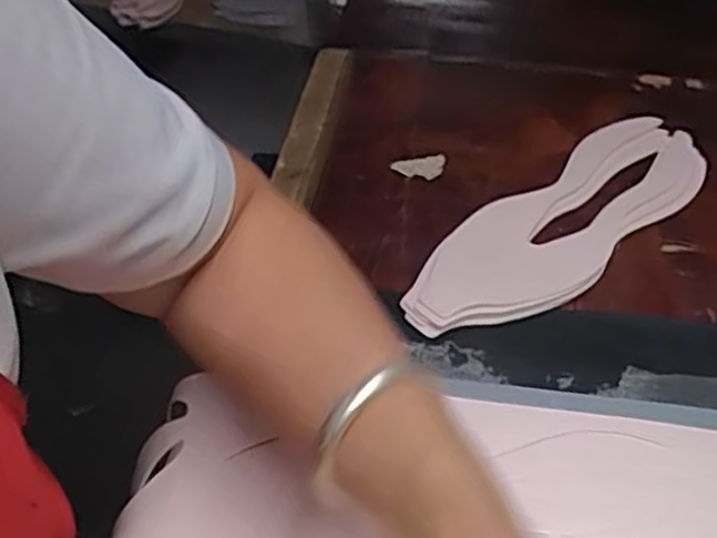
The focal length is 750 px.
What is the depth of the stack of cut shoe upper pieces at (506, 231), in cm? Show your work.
Edge pixels: (410, 325), (690, 135)
Physical size ~ 25.8 cm
Size in the image = sqrt((690 - 410)**2 + (325 - 135)**2) = 338 px
Distance = focal length * physical size / size in the image = 750 * 25.8 / 338 = 57.2 cm
